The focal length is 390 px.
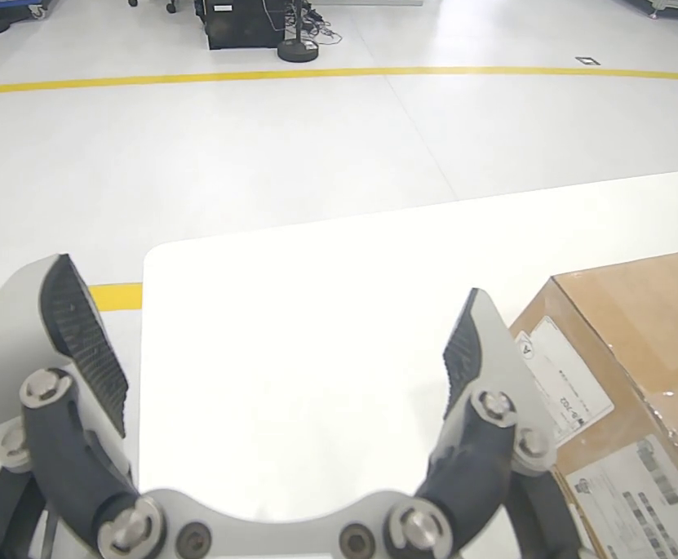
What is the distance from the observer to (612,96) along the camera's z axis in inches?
90.33

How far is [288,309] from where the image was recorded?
18.13 inches

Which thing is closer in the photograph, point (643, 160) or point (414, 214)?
point (414, 214)

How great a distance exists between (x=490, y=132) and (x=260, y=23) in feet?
4.84

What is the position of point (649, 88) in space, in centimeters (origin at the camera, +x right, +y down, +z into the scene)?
(183.7, -112.5, 241.0)

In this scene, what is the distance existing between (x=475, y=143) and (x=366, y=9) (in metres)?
1.81

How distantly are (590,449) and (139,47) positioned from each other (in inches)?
110.35

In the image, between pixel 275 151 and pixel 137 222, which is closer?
pixel 137 222

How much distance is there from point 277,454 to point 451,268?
1.032ft

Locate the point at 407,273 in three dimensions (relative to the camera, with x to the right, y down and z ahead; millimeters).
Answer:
(86, -8, 513)

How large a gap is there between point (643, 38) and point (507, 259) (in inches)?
138.87

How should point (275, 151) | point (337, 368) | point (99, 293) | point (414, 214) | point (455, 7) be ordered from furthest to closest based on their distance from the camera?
point (455, 7), point (275, 151), point (99, 293), point (414, 214), point (337, 368)

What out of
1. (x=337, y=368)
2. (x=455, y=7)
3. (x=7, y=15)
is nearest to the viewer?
(x=337, y=368)

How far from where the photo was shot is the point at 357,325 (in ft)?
1.50

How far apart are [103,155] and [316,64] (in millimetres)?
1369

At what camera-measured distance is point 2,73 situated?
187.2 centimetres

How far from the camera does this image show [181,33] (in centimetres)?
234.6

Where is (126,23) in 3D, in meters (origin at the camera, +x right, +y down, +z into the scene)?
(-1.428, -1.749, 2.391)

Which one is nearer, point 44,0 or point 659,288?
point 659,288

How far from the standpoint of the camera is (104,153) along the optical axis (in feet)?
5.03

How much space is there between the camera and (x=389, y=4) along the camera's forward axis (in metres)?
3.03

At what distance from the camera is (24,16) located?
2.33 meters

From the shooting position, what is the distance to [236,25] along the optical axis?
2.19m
